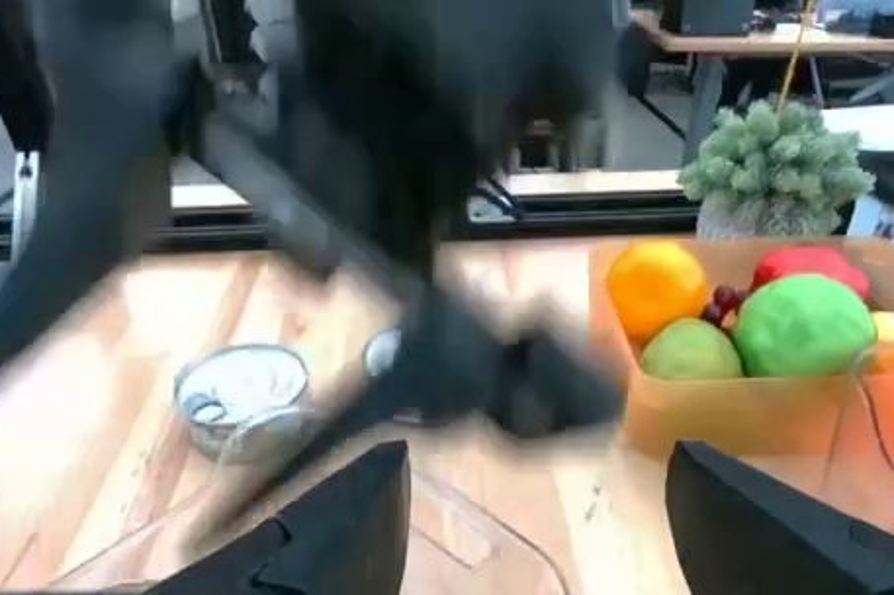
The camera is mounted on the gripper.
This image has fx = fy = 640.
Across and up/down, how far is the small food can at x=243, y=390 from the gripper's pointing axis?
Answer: left: 6.3 in, down: 4.2 in
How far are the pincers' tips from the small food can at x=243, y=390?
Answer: 13.3 in
